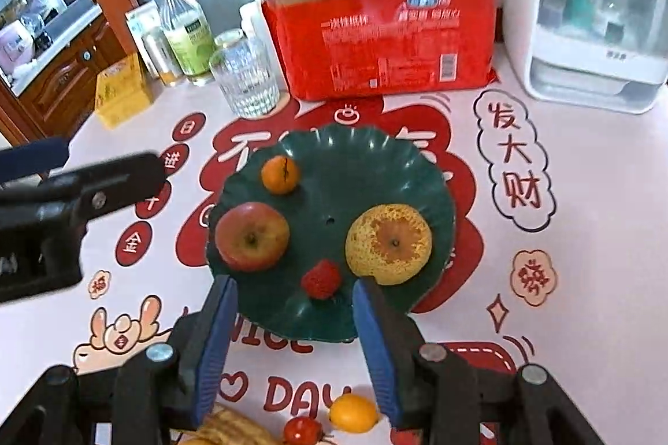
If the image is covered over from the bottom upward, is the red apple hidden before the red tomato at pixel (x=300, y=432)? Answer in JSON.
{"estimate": "no"}

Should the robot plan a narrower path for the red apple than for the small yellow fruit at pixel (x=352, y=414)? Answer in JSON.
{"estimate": "no"}

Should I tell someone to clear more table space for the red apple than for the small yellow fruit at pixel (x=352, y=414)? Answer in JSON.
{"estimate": "yes"}

